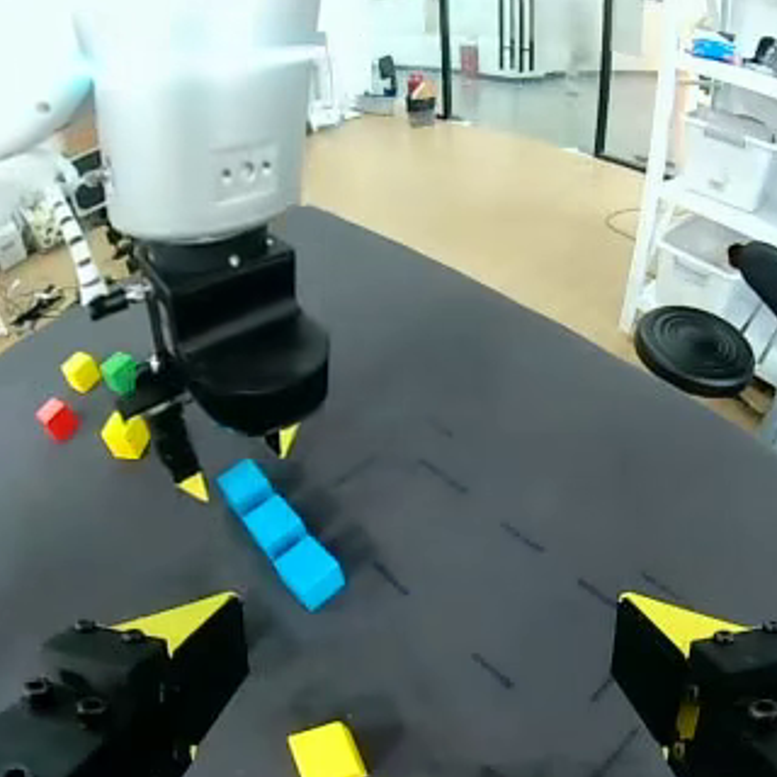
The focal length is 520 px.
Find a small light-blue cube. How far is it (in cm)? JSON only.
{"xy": [304, 566], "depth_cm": 29.5}
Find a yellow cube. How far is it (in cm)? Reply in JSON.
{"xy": [326, 756], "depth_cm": 21.4}
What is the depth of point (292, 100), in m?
0.17
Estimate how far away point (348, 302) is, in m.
0.54
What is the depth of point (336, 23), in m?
3.33
